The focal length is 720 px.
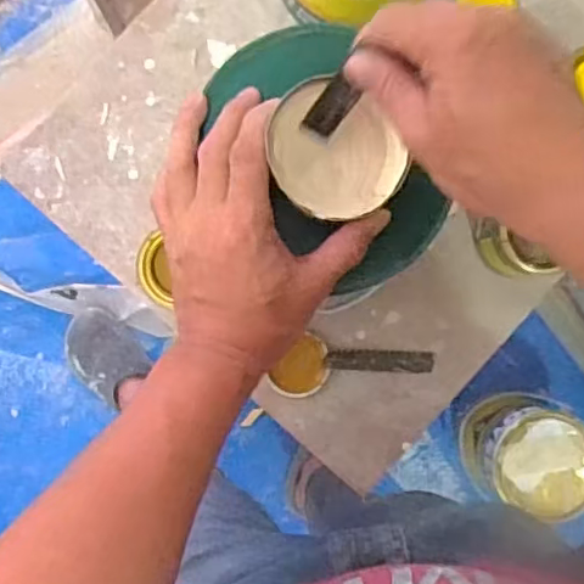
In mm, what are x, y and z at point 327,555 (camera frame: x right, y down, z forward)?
(24, 176, 487)

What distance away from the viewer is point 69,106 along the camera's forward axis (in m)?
0.65

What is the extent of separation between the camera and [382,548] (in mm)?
477

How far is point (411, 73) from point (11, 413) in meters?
1.06

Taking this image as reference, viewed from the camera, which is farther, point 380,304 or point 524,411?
point 524,411

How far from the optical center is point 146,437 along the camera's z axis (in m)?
0.36

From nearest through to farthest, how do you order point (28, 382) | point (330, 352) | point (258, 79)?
point (258, 79)
point (330, 352)
point (28, 382)

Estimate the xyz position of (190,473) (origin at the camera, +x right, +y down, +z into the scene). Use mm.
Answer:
(-52, 93, 371)

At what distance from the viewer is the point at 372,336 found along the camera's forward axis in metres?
0.66

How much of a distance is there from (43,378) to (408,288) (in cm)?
77.1

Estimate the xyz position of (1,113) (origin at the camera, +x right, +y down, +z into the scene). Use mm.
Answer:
(-490, -301, 1203)

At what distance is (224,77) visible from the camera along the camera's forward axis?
1.482ft

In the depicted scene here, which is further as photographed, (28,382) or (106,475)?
(28,382)

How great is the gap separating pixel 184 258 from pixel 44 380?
86.6 cm

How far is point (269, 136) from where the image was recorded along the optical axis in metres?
0.44

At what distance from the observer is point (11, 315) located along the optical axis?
1.20 metres

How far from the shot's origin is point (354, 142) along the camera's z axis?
0.45 m

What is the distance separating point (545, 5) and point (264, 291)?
17.74 inches

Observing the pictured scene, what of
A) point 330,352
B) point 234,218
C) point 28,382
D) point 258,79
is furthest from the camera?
point 28,382

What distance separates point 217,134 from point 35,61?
35.86 inches

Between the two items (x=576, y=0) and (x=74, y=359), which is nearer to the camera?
(x=576, y=0)

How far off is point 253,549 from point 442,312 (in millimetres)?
268

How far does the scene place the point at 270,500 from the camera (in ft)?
3.94
